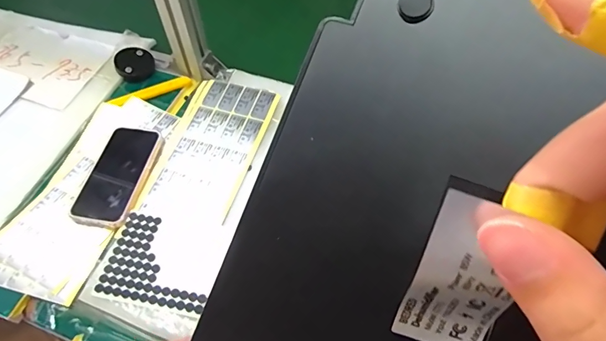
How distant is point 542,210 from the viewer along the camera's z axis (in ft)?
0.293

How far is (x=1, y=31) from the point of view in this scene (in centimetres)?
73.6

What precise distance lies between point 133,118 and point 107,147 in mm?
63

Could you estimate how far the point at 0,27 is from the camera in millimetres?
744

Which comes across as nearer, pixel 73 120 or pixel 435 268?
pixel 435 268

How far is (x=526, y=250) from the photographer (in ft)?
0.274

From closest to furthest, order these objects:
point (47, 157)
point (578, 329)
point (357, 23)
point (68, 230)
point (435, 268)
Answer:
point (578, 329)
point (435, 268)
point (357, 23)
point (68, 230)
point (47, 157)

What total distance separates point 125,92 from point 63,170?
15.6 cm

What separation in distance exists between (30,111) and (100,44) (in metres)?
0.156

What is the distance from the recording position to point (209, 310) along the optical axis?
0.450 ft

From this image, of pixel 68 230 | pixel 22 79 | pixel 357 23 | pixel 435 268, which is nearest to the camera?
pixel 435 268

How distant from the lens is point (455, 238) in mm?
98

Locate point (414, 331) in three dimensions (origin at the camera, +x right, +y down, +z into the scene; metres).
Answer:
(0.033, 0.048, 0.121)

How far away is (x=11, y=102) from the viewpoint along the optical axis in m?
0.637

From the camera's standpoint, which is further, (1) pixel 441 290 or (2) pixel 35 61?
(2) pixel 35 61

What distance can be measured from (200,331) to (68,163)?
0.536 metres

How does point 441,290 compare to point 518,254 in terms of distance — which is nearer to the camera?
point 518,254

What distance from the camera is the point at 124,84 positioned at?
0.659m

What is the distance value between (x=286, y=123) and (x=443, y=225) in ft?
0.213

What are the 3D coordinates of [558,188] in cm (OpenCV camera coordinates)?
(5.5, 0.4, 8.7)

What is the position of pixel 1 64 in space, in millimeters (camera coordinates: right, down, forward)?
(-489, -173, 677)

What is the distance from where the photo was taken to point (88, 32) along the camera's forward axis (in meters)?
0.731
